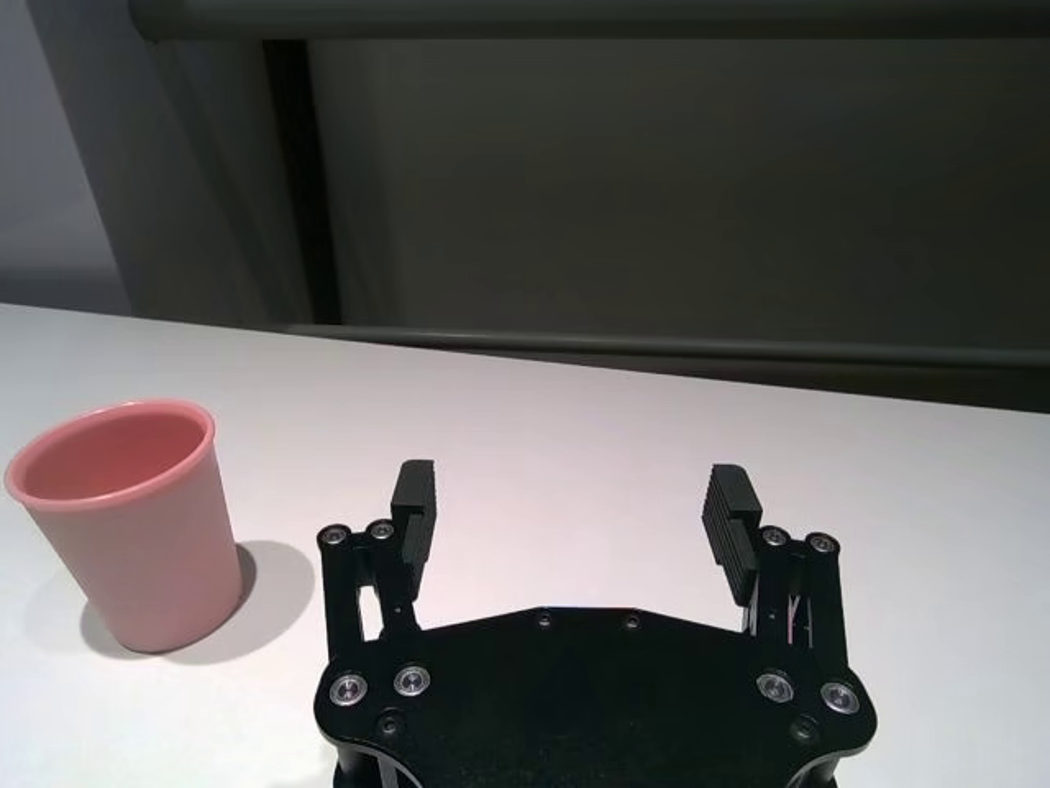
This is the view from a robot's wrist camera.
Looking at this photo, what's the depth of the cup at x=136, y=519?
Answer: 21.8 cm.
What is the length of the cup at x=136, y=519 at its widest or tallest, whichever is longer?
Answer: 9.8 cm.
